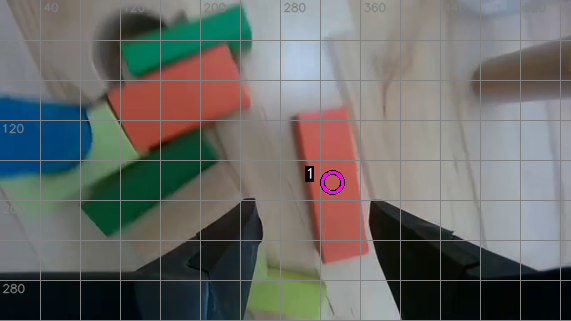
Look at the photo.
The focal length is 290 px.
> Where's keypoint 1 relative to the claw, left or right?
right
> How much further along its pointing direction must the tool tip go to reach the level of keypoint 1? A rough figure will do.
2 in
